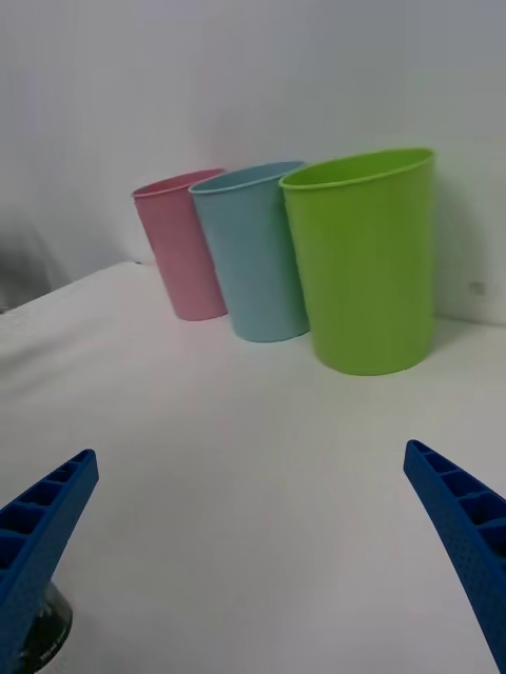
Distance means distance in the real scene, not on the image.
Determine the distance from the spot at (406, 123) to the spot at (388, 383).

A string stretched from the spot at (406, 123) to the spot at (388, 383) would measure 30.5 centimeters.

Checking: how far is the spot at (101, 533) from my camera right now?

From the lens, the spot at (101, 533) is about 36.6 centimeters away.

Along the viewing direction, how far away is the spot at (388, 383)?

From the viewpoint of this photo, the spot at (388, 383) is 46.3 centimeters away.

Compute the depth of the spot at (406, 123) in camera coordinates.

In camera coordinates, the spot at (406, 123) has a depth of 48.1 centimeters.

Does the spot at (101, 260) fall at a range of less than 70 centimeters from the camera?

Nope.

